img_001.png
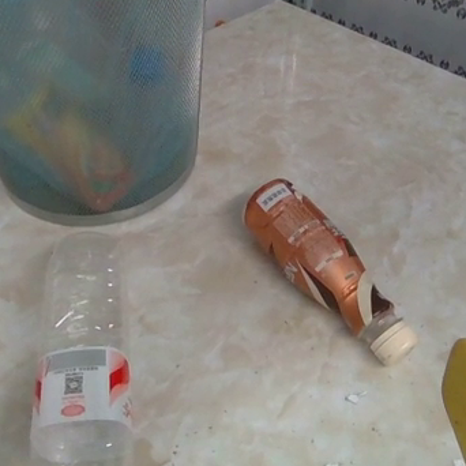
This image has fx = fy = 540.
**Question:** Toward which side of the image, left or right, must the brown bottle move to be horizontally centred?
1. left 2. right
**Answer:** 1. left

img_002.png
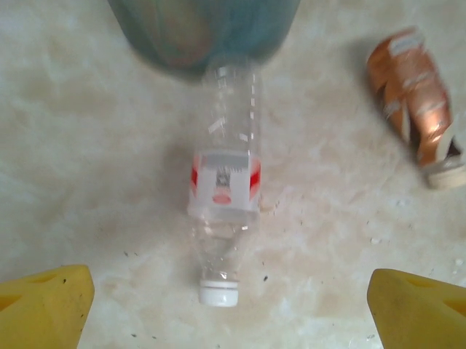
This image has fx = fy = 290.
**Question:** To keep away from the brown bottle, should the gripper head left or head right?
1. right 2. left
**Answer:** 2. left

